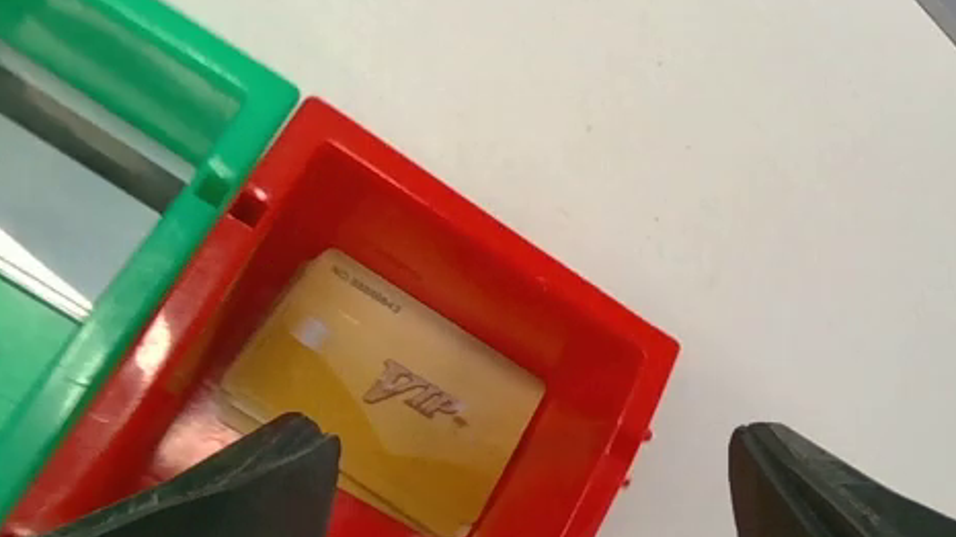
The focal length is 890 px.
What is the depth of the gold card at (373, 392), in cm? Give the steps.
True size ≈ 8.8 cm
Opposite edges: (264, 324), (500, 472)
Size in pixels = √((500 - 264)² + (472 - 324)²) = 279 px
Depth = focal length × true size / size in pixels = 890 × 8.8 / 279 = 28.1 cm
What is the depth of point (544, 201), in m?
0.323
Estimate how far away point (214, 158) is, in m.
0.208
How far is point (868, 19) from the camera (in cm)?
40.1
